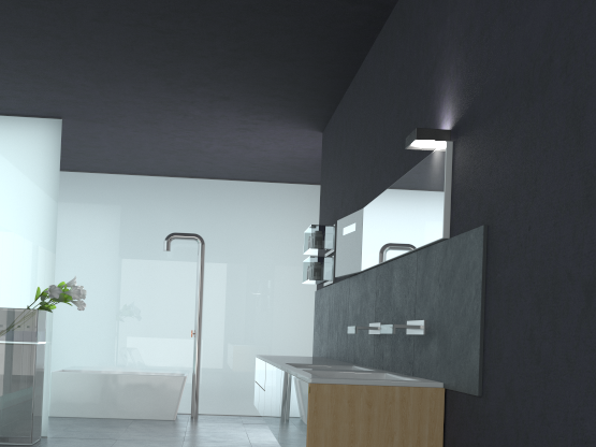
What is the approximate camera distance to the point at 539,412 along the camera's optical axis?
3623 mm

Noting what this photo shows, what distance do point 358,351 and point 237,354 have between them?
738cm

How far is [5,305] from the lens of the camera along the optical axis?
1115 centimetres

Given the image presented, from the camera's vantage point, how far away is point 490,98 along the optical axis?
181 inches

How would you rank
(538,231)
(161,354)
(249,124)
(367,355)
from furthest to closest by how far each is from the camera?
1. (161,354)
2. (249,124)
3. (367,355)
4. (538,231)

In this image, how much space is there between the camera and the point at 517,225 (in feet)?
13.3

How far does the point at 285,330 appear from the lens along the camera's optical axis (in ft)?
50.0

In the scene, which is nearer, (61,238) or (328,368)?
(328,368)

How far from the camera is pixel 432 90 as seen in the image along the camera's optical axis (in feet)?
19.2

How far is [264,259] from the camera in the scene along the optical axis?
1534 cm

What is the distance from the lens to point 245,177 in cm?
1524

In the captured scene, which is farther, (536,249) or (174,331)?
(174,331)

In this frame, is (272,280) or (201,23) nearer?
(201,23)

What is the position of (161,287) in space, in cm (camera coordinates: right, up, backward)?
(-217, -102, -1514)

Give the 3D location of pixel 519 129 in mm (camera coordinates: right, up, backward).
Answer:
(943, 397, -4117)

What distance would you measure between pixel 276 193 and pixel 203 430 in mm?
4458

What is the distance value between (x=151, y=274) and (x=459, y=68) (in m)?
10.6

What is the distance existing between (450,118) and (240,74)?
4.27m

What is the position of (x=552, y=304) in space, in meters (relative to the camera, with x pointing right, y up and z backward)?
(0.96, -0.31, -3.57)

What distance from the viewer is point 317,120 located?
11100mm

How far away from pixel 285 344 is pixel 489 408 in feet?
36.3

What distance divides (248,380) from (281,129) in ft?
16.6

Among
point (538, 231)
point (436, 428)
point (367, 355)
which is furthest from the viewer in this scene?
point (367, 355)
